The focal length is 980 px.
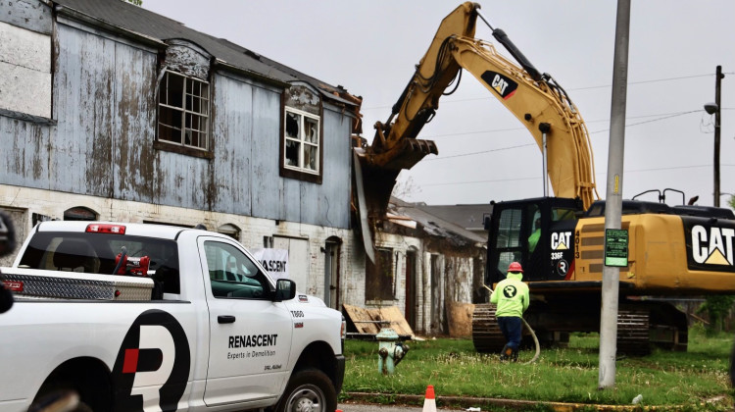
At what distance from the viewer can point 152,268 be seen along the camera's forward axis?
8.19 m

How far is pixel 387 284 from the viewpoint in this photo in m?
28.0

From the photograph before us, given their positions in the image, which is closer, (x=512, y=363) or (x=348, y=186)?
(x=512, y=363)

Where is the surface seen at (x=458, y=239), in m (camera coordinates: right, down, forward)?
(3.06, 1.14, 33.06)

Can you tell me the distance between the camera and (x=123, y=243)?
8.36 m

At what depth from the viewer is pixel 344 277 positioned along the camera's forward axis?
2547cm

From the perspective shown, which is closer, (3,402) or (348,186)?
(3,402)

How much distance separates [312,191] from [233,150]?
10.2 feet

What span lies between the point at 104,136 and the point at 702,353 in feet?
44.8

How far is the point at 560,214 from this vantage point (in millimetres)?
19766

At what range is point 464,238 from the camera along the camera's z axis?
3347 cm

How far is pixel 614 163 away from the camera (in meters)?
13.0

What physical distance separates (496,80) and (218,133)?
20.4 feet

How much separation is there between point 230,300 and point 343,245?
16972 millimetres

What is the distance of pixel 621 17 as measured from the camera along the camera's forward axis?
42.7ft

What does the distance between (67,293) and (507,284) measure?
36.9 ft

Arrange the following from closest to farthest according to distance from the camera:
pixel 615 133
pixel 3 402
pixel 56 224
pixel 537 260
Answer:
1. pixel 3 402
2. pixel 56 224
3. pixel 615 133
4. pixel 537 260

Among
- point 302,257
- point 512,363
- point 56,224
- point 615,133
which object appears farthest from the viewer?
point 302,257

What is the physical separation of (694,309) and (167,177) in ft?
87.1

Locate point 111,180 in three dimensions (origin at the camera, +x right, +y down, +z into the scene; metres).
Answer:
(-4.91, -0.50, 18.80)

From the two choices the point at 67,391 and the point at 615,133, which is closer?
the point at 67,391

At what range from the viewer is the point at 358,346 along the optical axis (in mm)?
20719

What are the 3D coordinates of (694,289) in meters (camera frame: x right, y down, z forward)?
(6.15, 1.58, 18.45)
